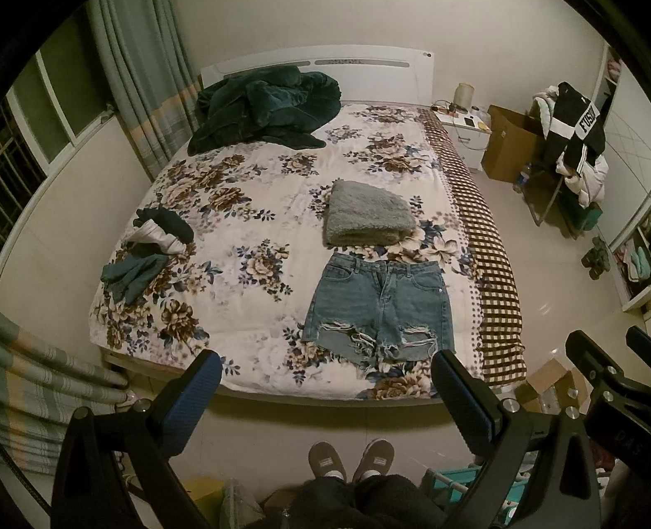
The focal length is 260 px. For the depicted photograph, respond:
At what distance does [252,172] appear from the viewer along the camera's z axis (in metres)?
1.16

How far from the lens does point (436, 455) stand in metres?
0.82

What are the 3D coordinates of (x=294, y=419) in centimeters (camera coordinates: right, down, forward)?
(-13.8, 68.3, 97.3)

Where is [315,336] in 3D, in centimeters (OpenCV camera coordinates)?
(-3.0, 21.1, 72.4)

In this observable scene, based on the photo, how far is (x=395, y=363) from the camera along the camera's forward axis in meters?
0.67

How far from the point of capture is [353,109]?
5.056ft

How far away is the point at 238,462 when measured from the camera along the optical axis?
0.85 m

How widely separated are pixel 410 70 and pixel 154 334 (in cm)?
225.0

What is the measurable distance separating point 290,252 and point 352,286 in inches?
9.98

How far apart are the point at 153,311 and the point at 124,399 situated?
747 mm

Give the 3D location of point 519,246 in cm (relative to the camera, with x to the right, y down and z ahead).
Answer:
(140.6, -14.9, 144.6)

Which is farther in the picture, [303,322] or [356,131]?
[356,131]

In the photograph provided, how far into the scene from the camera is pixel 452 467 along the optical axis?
77.4 centimetres

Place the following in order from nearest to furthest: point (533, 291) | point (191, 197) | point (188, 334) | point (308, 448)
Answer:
point (188, 334) → point (308, 448) → point (191, 197) → point (533, 291)

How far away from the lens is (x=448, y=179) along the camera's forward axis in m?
1.06

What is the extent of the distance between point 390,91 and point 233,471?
259.5cm

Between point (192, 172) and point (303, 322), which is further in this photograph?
point (192, 172)

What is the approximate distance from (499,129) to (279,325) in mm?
2198

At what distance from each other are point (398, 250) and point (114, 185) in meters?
1.68

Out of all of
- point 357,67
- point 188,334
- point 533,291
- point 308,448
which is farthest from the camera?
point 357,67

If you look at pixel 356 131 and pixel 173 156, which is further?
pixel 173 156

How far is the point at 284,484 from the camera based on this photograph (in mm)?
794

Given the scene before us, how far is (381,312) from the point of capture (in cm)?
73.1
